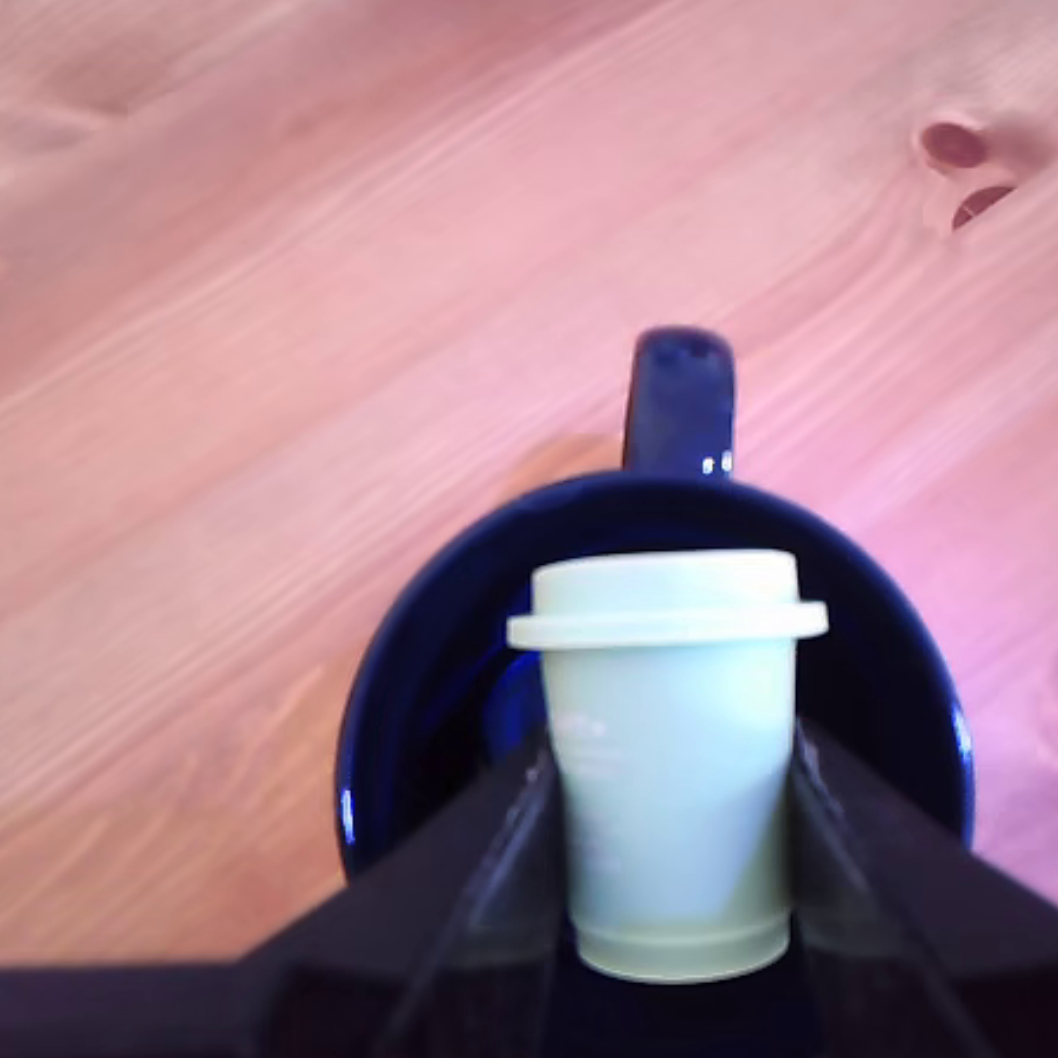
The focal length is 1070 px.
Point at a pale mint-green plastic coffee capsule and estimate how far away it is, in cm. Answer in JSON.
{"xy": [671, 756], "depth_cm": 10.6}
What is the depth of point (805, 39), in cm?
27.7
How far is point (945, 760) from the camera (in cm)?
14.1
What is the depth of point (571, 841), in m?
0.113
